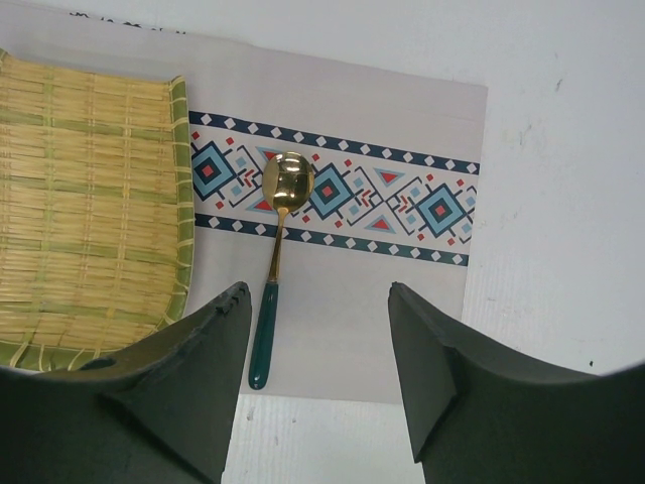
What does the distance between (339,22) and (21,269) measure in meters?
0.308

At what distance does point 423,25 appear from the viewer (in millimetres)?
329

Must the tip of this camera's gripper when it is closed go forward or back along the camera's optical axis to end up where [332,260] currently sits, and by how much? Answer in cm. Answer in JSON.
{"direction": "forward", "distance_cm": 17.1}

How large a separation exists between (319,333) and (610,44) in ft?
1.198

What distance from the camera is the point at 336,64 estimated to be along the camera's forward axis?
319mm

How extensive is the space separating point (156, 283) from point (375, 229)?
17.5cm

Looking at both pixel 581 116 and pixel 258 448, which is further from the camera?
pixel 581 116

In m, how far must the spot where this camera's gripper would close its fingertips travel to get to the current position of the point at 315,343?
0.182

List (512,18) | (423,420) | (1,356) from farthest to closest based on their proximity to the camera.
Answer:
(512,18)
(1,356)
(423,420)

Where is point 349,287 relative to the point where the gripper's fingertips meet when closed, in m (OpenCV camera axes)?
(0.022, 0.018, 0.173)

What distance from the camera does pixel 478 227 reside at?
0.337 m

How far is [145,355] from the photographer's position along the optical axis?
3.11 inches

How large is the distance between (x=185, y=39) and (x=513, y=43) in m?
0.276

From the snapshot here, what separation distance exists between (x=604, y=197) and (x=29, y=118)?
0.468 metres

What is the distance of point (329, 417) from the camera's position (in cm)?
32.3

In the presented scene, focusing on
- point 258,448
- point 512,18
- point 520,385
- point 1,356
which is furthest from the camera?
point 512,18

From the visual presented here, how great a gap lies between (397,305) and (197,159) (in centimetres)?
22.7

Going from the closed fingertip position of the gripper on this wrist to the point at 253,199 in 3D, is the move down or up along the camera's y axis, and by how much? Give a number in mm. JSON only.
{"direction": "up", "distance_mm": 54}

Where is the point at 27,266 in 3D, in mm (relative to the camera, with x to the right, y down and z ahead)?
(-215, 16, 282)

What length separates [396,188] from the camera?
326 millimetres

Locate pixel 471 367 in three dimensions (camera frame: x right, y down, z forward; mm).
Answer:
(28, 23, 73)

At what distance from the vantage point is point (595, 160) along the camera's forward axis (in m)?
0.350

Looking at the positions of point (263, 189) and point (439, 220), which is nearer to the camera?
point (263, 189)

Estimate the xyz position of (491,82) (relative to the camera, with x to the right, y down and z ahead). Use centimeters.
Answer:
(14.5, -14.1, 33.7)

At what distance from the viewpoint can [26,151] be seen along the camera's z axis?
274 mm

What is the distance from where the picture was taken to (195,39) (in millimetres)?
305
